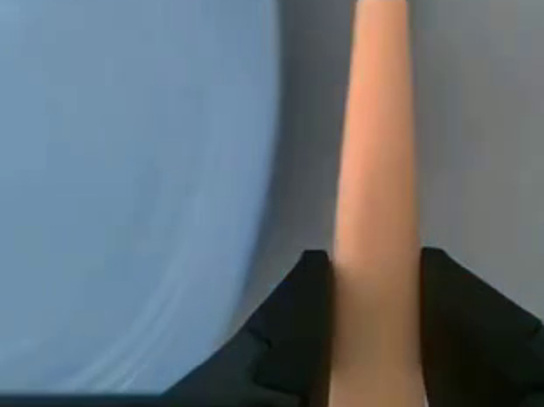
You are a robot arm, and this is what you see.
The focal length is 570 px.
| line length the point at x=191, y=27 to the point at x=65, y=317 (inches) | 3.8 |
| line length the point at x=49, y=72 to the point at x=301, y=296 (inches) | 4.9 |
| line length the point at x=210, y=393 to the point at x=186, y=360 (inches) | 4.4 |
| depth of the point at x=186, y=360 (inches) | 6.5 |
